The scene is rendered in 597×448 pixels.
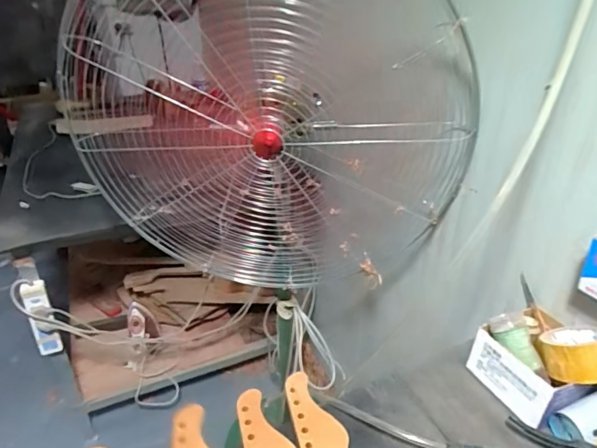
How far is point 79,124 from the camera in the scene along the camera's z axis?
1.666 meters

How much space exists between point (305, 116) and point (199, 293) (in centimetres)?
112.4

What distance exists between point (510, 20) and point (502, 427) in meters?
0.636

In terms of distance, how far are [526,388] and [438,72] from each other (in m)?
0.567

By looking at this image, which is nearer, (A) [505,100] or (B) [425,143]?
(B) [425,143]

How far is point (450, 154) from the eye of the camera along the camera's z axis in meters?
0.877

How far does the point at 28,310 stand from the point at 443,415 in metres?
1.039

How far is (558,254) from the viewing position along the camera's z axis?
0.858m

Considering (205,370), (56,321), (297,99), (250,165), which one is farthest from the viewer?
(205,370)

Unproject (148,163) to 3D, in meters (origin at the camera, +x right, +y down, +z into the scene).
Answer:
(-0.290, -0.118, 0.904)

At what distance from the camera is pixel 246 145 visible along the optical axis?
0.803 meters

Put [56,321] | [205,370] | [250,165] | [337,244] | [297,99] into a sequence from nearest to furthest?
[297,99] → [250,165] → [337,244] → [56,321] → [205,370]

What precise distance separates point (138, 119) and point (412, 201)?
1153 mm

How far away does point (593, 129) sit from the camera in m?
0.663

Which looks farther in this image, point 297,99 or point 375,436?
point 297,99

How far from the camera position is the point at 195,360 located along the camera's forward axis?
1.688 metres

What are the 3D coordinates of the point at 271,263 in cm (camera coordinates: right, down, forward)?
(-5.9, 9.0, 102.9)

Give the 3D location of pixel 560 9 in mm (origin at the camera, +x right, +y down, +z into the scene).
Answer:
(436, -357, 727)

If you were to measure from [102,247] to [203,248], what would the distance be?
854mm

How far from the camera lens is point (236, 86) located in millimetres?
796

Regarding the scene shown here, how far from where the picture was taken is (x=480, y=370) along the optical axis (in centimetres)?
74.1

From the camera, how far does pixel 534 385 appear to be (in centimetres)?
64.6

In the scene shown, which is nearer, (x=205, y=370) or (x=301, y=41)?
(x=301, y=41)
